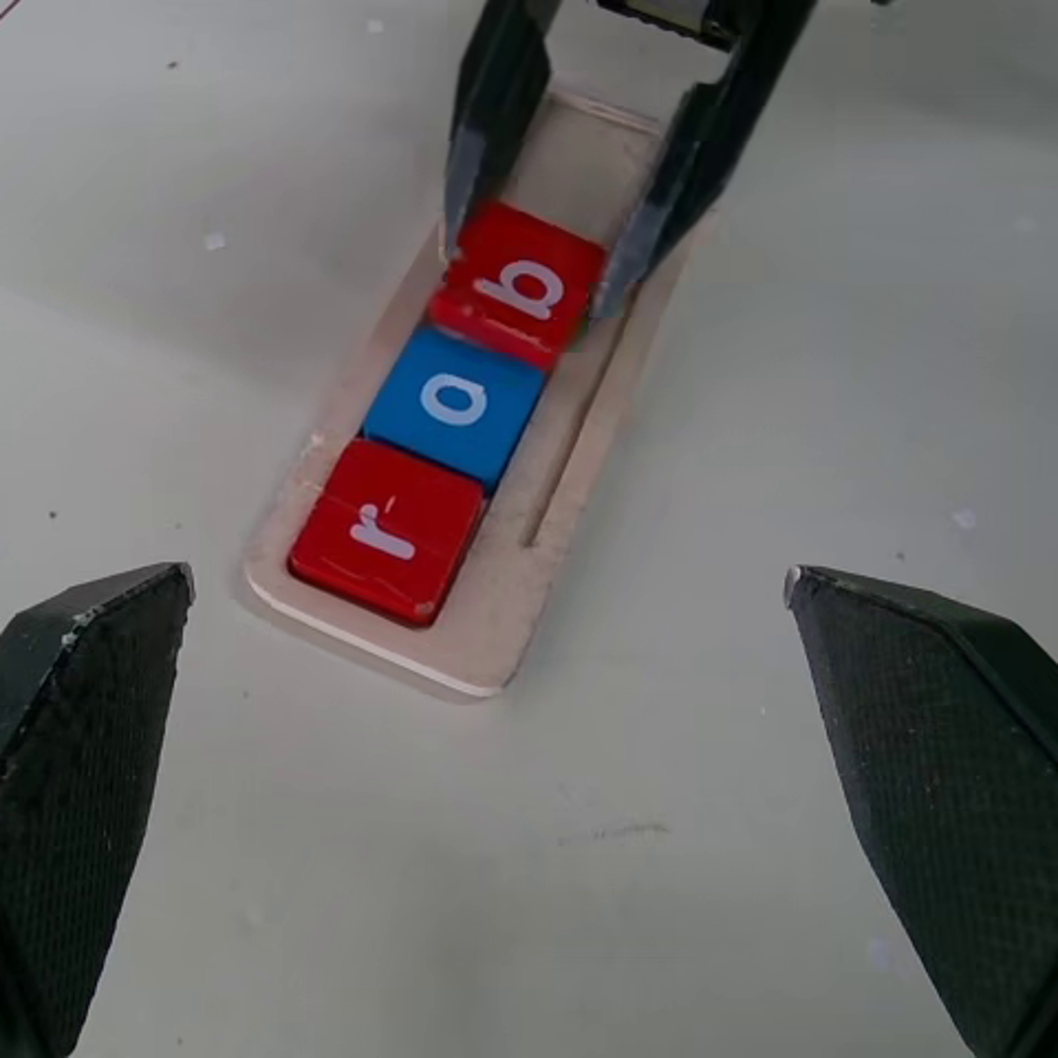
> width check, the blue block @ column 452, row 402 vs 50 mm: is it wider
No
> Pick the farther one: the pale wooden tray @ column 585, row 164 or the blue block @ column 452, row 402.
pale wooden tray
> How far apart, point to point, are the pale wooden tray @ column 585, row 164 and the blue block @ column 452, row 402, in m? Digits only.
0.081
